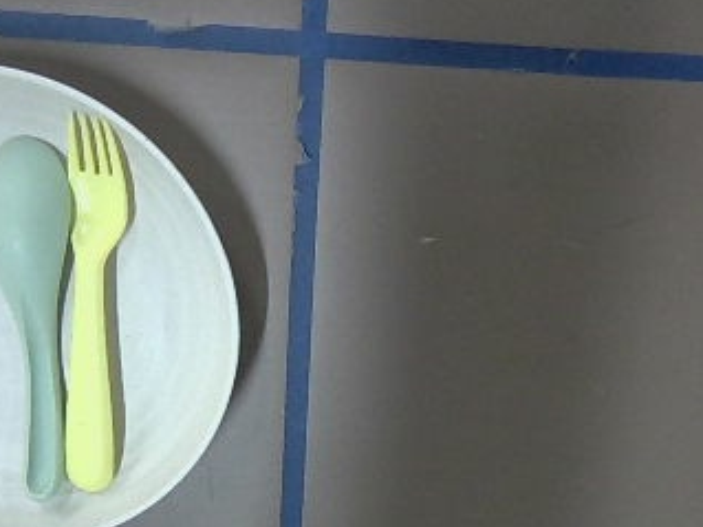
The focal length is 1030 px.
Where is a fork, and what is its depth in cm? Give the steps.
Location: (95, 155)
Edges: (94, 490), (99, 118)
Span in pixels = √((99 − 94)² + (490 − 118)²) = 372 px
Real span ≈ 15.5 cm
Depth = focal length × real span / span in pixels = 1030 × 15.5 / 372 = 42.9 cm
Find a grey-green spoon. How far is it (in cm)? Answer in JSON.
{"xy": [27, 201], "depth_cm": 40.4}
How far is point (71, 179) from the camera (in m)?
0.405
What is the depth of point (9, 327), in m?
0.434
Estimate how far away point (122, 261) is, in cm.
42.4
